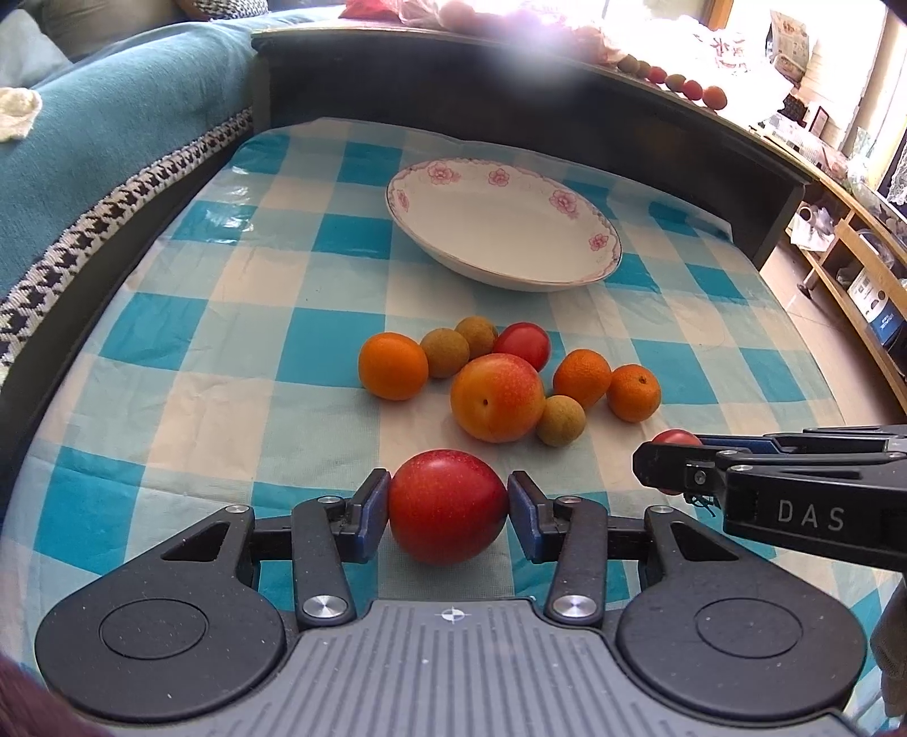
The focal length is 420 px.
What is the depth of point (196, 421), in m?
0.181
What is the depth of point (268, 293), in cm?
24.4
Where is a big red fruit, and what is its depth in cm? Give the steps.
Pixel: (527, 341)
Opposite edges: (501, 332), (550, 354)
Size in pixels = sqrt((550 - 501)^2 + (354 - 332)^2) = 54 px
Physical size ≈ 3.0 cm
Depth = focal length * physical size / size in pixels = 420 * 3.0 / 54 = 23.3 cm
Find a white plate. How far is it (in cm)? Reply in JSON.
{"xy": [505, 226], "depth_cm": 33.2}
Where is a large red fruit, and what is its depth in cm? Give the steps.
Pixel: (448, 505)
Opposite edges: (442, 449), (454, 563)
Size in pixels = sqrt((454 - 442)^2 + (563 - 449)^2) = 115 px
Physical size ≈ 3.9 cm
Depth = focal length * physical size / size in pixels = 420 * 3.9 / 115 = 14.2 cm
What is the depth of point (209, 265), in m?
0.246
